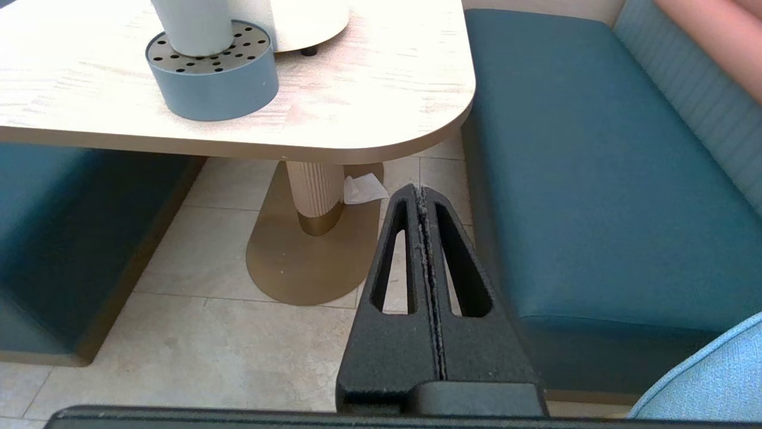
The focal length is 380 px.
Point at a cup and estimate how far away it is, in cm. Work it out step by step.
Location: (190, 26)
Edges: (164, 28), (231, 28)
Size in the image = 231 - 164 = 67 px
Physical size ≈ 6.0 cm
Depth = focal length × physical size / size in the image = 380 × 6.0 / 67 = 34.0 cm
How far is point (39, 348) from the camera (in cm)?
83.2
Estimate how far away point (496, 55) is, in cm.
108.9
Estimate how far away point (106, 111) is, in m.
0.375
